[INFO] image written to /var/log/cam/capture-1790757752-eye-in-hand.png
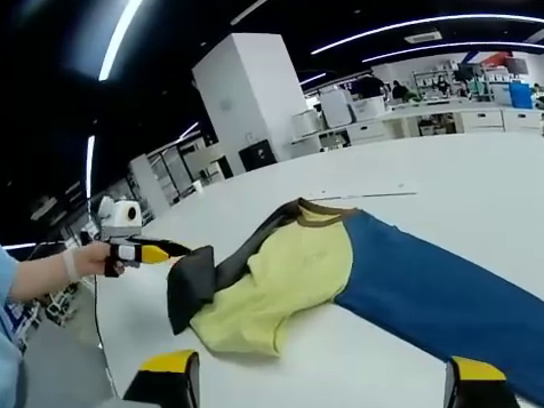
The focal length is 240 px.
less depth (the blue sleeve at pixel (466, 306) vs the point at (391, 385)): The point at (391, 385).
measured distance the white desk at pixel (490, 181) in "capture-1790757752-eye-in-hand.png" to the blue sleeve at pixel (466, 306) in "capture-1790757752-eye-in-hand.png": 33.6 cm.
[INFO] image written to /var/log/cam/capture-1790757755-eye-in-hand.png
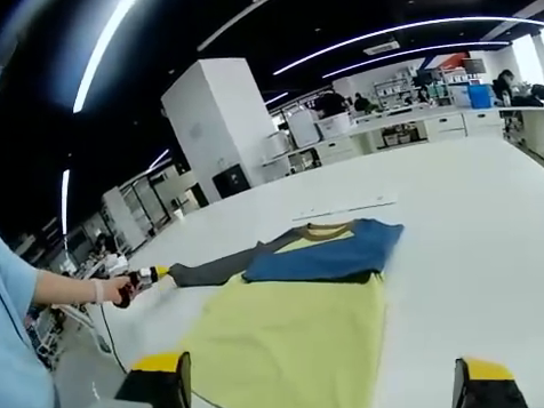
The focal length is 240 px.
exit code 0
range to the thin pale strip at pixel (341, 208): 60.9 cm.
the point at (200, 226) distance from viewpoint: 120.6 cm.
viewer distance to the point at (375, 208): 52.1 cm.
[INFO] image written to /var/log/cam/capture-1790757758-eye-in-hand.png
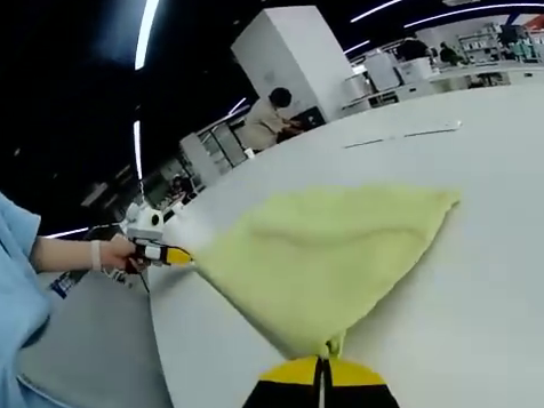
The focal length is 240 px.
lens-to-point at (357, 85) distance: 230.6 cm.
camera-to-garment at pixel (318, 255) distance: 20.7 cm.
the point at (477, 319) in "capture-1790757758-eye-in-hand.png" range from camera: 8.3 cm.
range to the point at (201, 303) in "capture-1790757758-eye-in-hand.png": 28.0 cm.
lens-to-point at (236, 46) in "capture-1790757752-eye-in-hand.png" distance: 255.1 cm.
